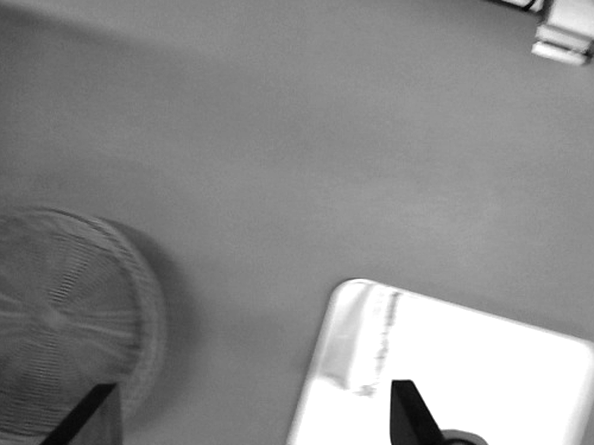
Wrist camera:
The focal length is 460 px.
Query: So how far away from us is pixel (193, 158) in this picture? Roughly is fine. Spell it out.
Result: Sixty-one centimetres.
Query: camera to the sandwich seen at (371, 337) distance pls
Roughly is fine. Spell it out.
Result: Sixty-one centimetres.
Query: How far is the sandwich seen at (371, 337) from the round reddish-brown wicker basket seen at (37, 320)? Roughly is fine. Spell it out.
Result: Forty-three centimetres.
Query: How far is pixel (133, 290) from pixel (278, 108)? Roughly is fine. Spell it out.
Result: Thirty centimetres.
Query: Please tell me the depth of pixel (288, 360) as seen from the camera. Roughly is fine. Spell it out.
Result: Sixty-one centimetres.
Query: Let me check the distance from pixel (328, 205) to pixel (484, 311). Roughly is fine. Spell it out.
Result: Twenty-six centimetres.
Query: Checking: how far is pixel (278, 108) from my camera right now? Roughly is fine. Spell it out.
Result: Sixty-one centimetres.
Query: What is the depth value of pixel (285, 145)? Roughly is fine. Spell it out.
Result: Sixty-one centimetres.
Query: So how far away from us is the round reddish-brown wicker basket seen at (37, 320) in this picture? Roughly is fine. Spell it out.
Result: Sixty centimetres.
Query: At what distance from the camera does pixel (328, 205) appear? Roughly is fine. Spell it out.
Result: Sixty-one centimetres.
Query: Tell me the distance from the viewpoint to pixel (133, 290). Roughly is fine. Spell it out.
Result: Fifty-nine centimetres.
